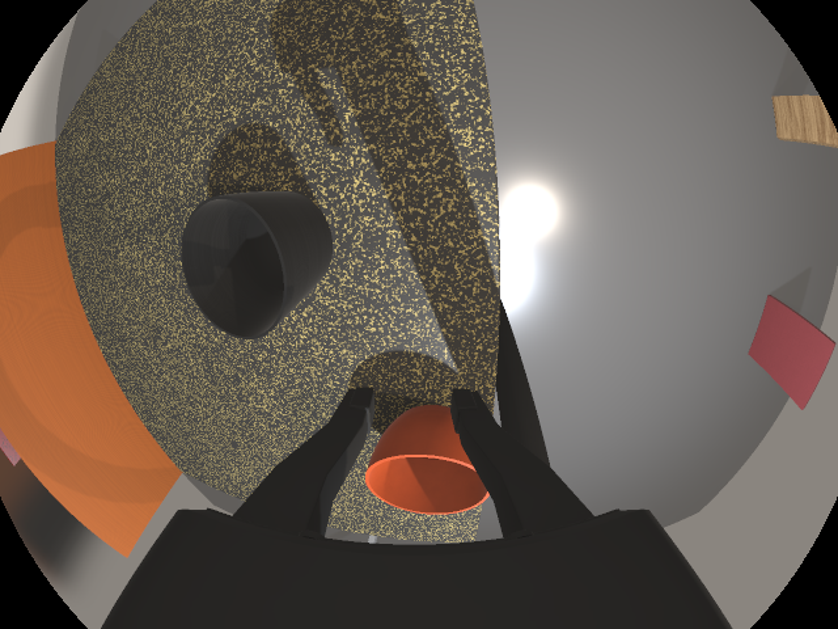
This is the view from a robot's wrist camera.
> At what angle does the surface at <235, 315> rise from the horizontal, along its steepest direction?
~88 deg
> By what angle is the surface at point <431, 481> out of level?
~78 deg
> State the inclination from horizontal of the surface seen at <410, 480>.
~80 deg
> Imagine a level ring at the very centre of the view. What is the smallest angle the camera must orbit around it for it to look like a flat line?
~63 deg
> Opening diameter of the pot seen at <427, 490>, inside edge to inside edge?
~12.4 cm
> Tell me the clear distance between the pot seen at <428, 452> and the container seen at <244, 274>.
~15.1 cm
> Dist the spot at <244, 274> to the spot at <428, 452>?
~24.2 cm
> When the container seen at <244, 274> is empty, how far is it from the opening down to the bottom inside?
~8.3 cm
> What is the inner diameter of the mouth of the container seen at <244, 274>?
~10.5 cm
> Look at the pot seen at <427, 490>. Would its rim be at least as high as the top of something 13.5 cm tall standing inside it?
no
